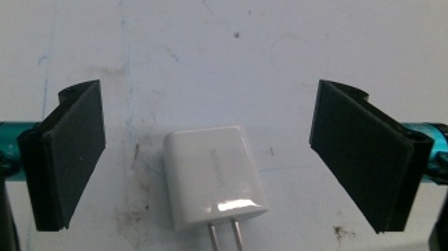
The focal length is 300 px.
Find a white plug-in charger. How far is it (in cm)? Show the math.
Position in the image: (214, 176)
Edges: (169, 198), (261, 183)
Apparent span = √((261 - 169)² + (198 - 183)²) = 93 px
Actual span ≈ 4.8 cm
Distance = focal length · actual span / apparent span = 300 · 4.8 / 93 = 15.5 cm
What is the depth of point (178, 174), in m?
0.15
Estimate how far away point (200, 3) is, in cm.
26.5
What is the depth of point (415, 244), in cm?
17.6
